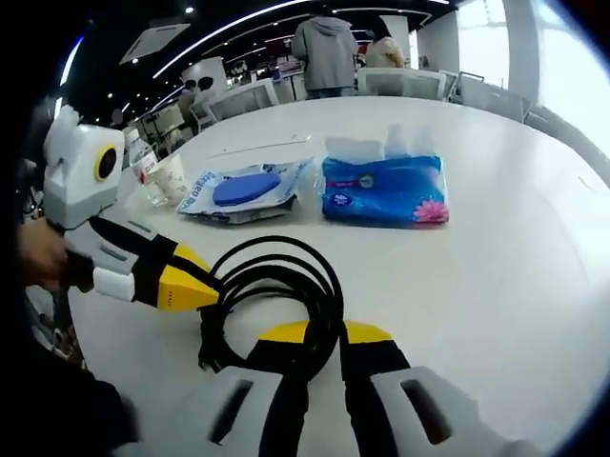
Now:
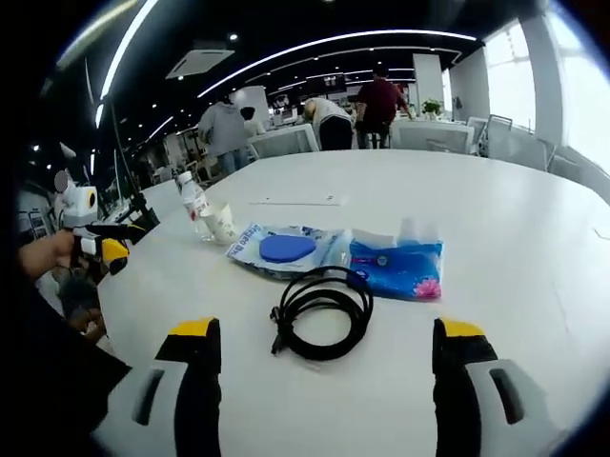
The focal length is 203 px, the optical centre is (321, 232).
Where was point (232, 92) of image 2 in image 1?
[188, 67]
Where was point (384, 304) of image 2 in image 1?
[377, 235]
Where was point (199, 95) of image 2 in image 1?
[155, 75]
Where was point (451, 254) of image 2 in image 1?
[445, 179]
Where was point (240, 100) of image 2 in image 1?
[197, 73]
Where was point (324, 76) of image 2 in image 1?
[284, 38]
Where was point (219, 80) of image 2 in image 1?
[175, 56]
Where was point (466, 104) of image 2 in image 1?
[434, 63]
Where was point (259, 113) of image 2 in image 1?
[217, 83]
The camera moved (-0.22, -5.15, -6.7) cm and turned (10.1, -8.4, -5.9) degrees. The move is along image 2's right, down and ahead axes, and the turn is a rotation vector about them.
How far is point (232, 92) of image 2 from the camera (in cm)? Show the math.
Match in image 1: (188, 67)
Lens distortion: too large to triangulate
Depth ≈ 397.2 cm
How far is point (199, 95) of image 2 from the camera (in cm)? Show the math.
Match in image 1: (155, 75)
Lens distortion: too large to triangulate
Depth ≈ 377.1 cm
